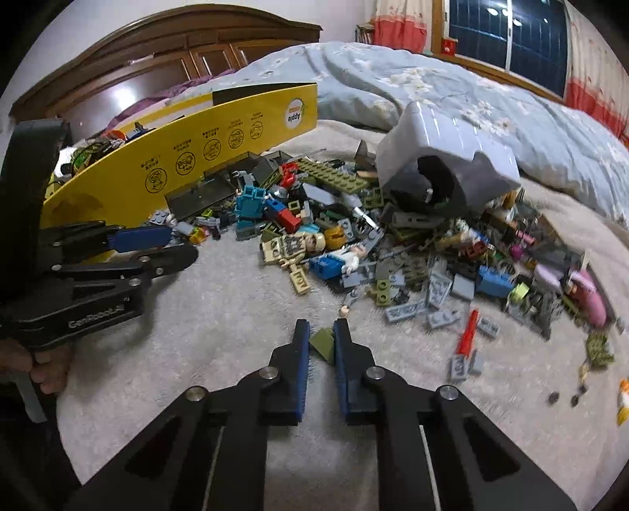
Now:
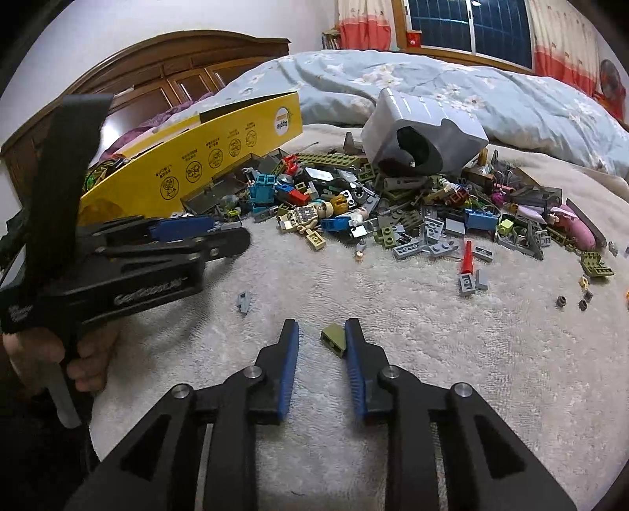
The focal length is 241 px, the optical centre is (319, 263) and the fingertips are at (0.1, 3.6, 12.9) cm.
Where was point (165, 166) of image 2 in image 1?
[152, 156]
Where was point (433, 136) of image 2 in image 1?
[461, 171]
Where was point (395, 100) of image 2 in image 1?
[424, 119]
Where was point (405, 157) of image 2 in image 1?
[423, 184]
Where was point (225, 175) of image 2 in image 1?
[217, 173]
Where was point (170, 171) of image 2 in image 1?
[158, 162]
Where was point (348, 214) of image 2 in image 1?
[343, 255]
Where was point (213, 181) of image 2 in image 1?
[204, 178]
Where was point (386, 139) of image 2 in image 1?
[405, 164]
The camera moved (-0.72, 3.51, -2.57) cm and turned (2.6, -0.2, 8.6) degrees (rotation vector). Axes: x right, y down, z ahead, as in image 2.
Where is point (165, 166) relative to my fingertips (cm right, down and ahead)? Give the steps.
Same point in image 1: (152, 156)
Lens distortion: too large to triangulate
Depth by eye ~ 20.5 cm
Right of the camera ~ -16.6 cm
Down from the camera ~ -10.5 cm
From the fingertips = (right, down, depth) - fingertips = (-16.6, -10.5, 20.5) - (0.1, 3.6, 12.9) = (-16.7, -14.1, 7.6) cm
If I closed now, would that point be between the fingertips? no
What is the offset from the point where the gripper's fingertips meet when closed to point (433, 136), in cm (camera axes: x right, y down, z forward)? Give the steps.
Same point in image 1: (461, 171)
Lens distortion: too large to triangulate
Depth by eye ~ 16.4 cm
Right of the camera ~ 9.4 cm
Down from the camera ~ -10.5 cm
From the fingertips = (right, down, depth) - fingertips = (9.4, -10.5, 16.4) - (0.1, 3.6, 12.9) = (9.3, -14.1, 3.5) cm
If I closed now, would that point be between the fingertips? no
